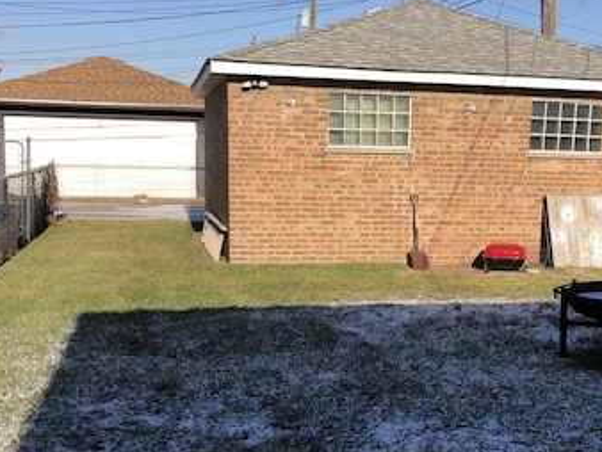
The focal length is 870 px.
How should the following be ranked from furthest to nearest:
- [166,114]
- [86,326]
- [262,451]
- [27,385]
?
[166,114], [86,326], [27,385], [262,451]

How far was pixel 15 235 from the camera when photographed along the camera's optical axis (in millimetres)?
17540

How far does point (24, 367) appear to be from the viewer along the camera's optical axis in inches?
317

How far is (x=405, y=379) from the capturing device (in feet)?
24.9

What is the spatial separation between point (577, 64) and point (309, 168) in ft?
17.5

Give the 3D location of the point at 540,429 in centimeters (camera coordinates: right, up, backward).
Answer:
(177, -151, -624)

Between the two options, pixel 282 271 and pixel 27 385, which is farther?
pixel 282 271

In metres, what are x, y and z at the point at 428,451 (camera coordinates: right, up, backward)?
(0.87, -1.54, -5.82)

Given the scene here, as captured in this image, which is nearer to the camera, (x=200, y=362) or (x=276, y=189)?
(x=200, y=362)

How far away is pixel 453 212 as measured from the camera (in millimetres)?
15091

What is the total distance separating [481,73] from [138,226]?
34.3 ft

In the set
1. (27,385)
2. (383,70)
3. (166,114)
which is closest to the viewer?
(27,385)

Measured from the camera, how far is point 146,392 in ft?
23.8

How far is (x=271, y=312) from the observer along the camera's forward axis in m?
10.6

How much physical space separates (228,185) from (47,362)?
22.2ft

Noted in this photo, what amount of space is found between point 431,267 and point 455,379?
7.29 meters

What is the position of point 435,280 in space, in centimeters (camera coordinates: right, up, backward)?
(208, -84, -1332)

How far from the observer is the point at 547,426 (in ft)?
20.7

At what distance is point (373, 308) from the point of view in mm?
10857

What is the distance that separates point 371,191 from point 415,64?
7.38 ft

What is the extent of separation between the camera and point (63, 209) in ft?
94.9

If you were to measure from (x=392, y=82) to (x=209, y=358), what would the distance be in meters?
7.68

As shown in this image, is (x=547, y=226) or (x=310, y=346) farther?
(x=547, y=226)
